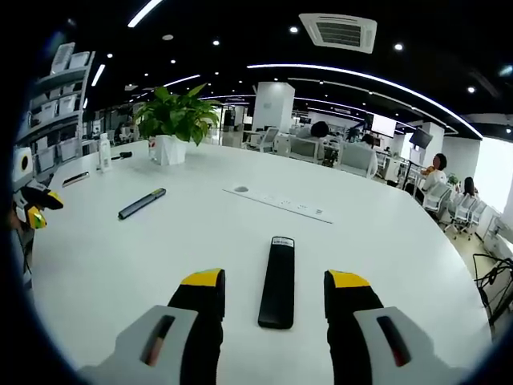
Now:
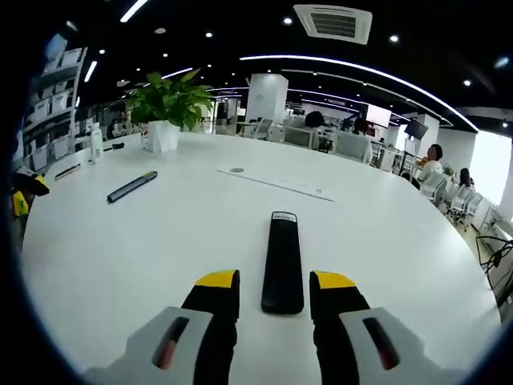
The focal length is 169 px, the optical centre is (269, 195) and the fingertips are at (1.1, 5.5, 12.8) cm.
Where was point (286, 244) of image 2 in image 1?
[283, 267]
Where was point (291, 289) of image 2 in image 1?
[283, 308]
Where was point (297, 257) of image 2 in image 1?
[291, 281]
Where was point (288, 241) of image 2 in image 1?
[285, 265]
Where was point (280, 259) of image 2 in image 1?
[277, 279]
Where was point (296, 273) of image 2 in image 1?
[290, 294]
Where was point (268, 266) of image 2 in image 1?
[266, 288]
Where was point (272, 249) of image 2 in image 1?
[270, 273]
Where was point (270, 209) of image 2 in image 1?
[270, 234]
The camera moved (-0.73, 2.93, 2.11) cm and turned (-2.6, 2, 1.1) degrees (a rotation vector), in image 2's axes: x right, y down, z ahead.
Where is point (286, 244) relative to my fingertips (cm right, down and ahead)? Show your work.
Match in image 1: (283, 267)
Lens distortion: too large to triangulate
Estimated depth ~ 18.9 cm
Right of the camera = (x - centre x) * depth / focal length = (286 - 269) * 18.9 / 169 = 1.9 cm
Down from the camera = (y - centre y) * depth / focal length = (244 - 195) * 18.9 / 169 = 5.5 cm
From the fingertips = (right, down, depth) - fingertips = (1.9, 5.5, 18.9) - (1.1, 5.5, 12.8) = (0.8, 0.0, 6.1) cm
Would the fingertips close on that exact spot? no
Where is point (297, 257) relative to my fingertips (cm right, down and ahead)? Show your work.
Match in image 1: (291, 281)
Lens distortion: too large to triangulate
Estimated depth ~ 17.1 cm
Right of the camera ~ 3.0 cm
Down from the camera ~ 6.6 cm
From the fingertips = (right, down, depth) - fingertips = (3.0, 6.6, 17.1) - (1.1, 5.5, 12.8) = (1.9, 1.1, 4.3) cm
Would the fingertips close on that exact spot? no
